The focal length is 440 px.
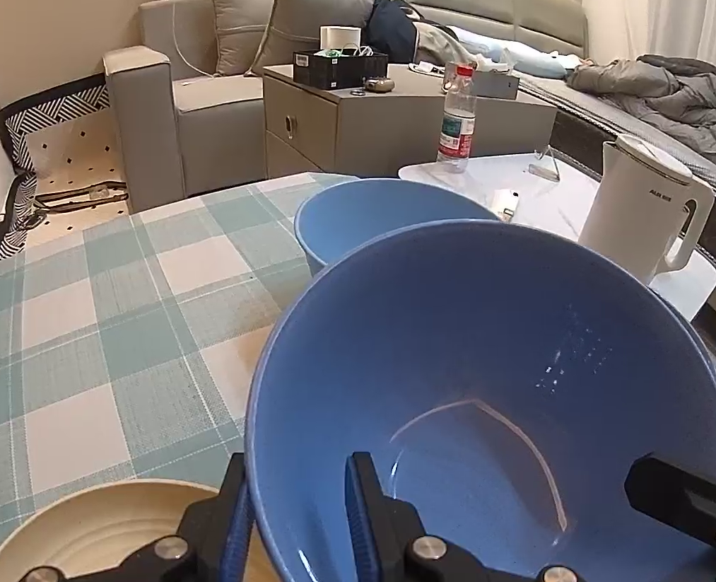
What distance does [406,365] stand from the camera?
175mm

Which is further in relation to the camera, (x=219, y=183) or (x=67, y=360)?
(x=219, y=183)

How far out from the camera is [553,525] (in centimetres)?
15.3

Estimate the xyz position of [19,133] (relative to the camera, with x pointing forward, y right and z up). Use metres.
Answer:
(1.402, -1.449, 0.777)

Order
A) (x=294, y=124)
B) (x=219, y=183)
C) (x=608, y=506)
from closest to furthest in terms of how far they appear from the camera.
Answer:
(x=608, y=506) → (x=294, y=124) → (x=219, y=183)

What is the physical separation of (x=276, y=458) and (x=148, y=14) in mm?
1943

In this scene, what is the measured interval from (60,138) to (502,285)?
208.3cm

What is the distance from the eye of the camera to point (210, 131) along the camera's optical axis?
1.26 metres

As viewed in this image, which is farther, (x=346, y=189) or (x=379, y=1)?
(x=379, y=1)

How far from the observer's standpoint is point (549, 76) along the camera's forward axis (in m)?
2.05

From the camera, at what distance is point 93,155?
1.69 metres

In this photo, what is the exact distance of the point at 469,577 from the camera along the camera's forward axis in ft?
0.21

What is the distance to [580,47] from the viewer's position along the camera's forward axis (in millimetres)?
2764

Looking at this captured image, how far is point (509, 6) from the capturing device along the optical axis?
2249 mm

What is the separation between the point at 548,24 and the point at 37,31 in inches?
120.94

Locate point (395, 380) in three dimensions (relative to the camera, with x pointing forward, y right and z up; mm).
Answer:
(172, 15, -35)

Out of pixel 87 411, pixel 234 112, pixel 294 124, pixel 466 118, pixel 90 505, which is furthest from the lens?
pixel 234 112

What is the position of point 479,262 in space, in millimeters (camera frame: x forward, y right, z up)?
(175, 50, 13)

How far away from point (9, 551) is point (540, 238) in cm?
29.1

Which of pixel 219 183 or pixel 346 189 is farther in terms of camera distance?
pixel 219 183

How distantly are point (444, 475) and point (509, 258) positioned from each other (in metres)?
0.09

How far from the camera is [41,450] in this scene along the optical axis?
223 mm

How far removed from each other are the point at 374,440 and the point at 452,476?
0.04 m
